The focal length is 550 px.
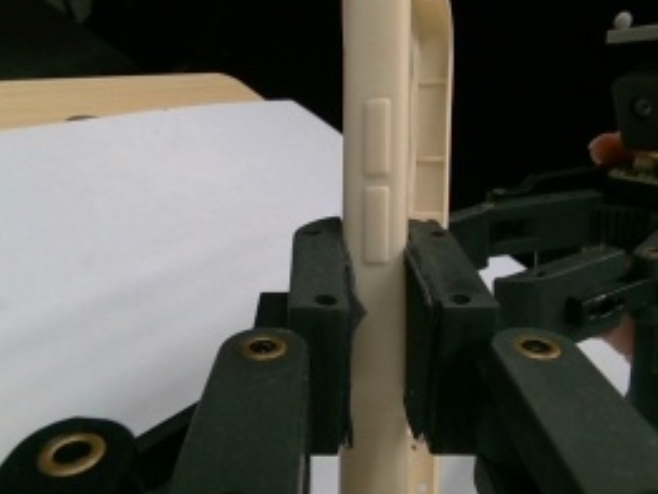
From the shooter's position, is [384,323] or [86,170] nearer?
[384,323]

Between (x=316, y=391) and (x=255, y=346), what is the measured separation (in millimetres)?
13

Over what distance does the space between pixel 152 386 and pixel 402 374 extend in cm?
20.6

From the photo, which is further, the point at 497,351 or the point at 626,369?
the point at 626,369

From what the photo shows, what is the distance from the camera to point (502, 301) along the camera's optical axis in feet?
0.48

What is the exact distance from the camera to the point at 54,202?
1.137ft

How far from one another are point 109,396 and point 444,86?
205 mm

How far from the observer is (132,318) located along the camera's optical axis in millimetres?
300

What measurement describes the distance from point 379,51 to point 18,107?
1.467ft

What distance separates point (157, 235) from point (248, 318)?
0.09 m

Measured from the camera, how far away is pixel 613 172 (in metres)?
0.21

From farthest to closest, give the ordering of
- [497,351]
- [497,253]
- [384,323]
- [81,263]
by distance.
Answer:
[81,263], [497,253], [384,323], [497,351]

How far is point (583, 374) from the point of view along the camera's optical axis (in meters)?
0.07

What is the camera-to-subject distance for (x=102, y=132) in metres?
0.43

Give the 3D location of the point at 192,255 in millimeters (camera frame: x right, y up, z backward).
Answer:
(-90, -6, -362)

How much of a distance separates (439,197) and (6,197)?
28.1 cm

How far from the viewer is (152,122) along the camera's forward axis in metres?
0.47

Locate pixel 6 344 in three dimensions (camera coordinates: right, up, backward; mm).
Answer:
(-153, -46, -257)

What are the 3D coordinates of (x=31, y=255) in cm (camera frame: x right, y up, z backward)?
(-16.6, -0.5, -30.6)

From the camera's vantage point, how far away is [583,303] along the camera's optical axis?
0.15 meters

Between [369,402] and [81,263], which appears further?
[81,263]

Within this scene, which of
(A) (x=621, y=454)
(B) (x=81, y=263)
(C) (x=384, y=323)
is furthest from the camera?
(B) (x=81, y=263)

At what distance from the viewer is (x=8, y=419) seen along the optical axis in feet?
0.76
